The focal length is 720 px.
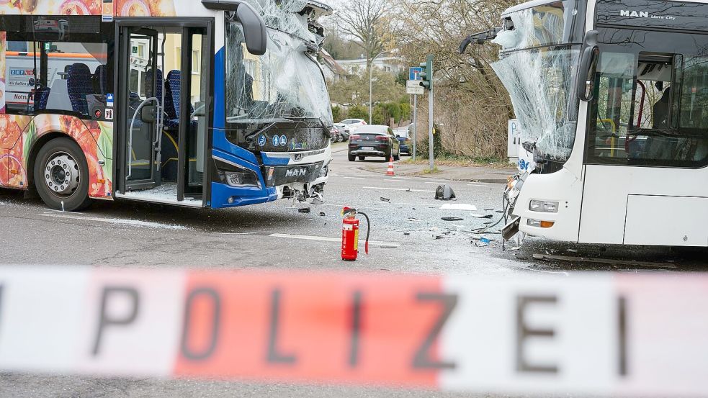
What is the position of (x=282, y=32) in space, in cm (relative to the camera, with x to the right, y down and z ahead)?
(-97, -226, 973)

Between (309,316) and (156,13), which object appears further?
(156,13)

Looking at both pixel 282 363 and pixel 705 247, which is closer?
pixel 282 363

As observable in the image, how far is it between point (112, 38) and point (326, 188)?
6619 mm

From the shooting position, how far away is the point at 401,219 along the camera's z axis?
36.9 ft

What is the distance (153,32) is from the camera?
988 centimetres

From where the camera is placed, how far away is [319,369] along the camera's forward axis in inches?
176

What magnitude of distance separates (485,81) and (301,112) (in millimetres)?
15317

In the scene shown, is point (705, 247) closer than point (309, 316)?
No

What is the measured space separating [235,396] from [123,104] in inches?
258

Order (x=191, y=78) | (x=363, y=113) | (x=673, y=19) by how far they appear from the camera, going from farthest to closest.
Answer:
(x=363, y=113), (x=191, y=78), (x=673, y=19)

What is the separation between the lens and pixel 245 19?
8.25 metres

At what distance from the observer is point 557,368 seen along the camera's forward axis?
14.8ft

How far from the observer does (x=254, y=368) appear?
4.45 meters

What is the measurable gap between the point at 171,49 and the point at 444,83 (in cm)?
1698

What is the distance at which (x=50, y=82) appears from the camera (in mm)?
10117

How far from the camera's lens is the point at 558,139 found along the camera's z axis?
782cm

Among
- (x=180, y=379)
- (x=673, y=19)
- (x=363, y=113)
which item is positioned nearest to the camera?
(x=180, y=379)

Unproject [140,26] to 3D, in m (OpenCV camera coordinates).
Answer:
(-2.87, -2.32, 9.65)

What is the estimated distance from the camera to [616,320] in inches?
193

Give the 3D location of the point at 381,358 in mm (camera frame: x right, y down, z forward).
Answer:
(175, 1020, 4566)

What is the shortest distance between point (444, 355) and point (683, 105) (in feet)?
16.1

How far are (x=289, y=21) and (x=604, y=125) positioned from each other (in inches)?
176
